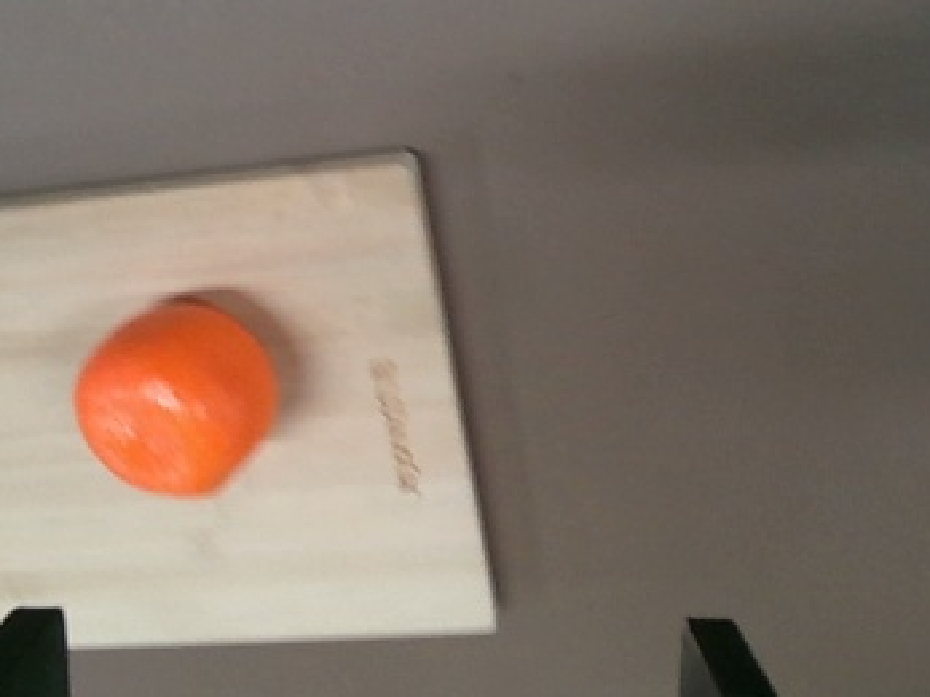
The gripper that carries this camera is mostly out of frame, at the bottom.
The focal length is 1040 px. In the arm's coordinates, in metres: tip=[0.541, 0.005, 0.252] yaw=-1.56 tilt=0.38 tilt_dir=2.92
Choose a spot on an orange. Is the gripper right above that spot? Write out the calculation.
Orange: pixel (178, 390)
Going straight down, the gripper lands at: (470, 149)
Gap right in the picture: about -0.102 m
Gap up in the picture: about -0.069 m
Picture right, in the arm's axes = (cos(yaw), sin(yaw)) = (cos(-1.56), sin(-1.56)) = (0.011, -1.000)
Picture up, in the arm's axes = (-sin(yaw), cos(yaw)) = (1.000, 0.011)
Move = gap right * picture right + gap up * picture up = -0.102 * (0.011, -1.000) + (-0.069) * (1.000, 0.011) = (-0.070, 0.101) m
Target = tip + move = (0.541, 0.005) + (-0.070, 0.101) = (0.471, 0.106) m
Distance to move = sqrt((-0.070)^2 + 0.101^2) = 0.123 m
Lined up (within 0.02 m)? 0.123 >= 0.02, so no
